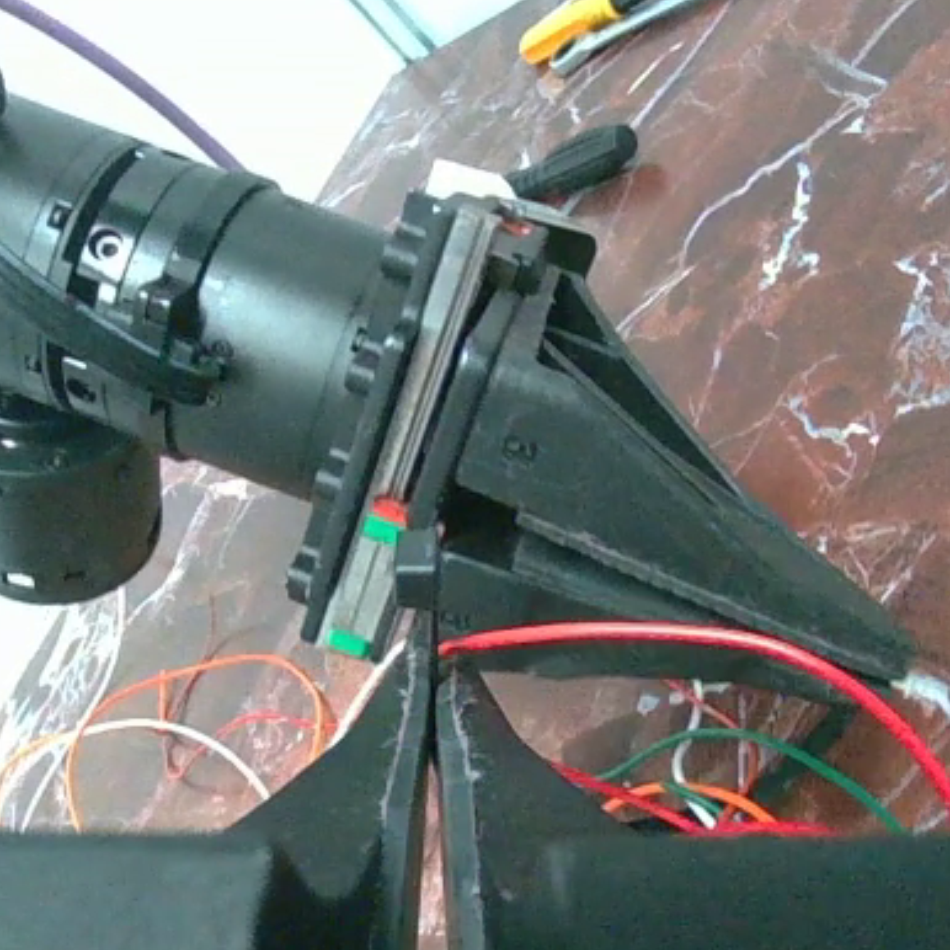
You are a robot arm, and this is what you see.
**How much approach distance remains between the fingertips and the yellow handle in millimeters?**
Approximately 435 mm.

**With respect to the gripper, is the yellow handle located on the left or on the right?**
Right.

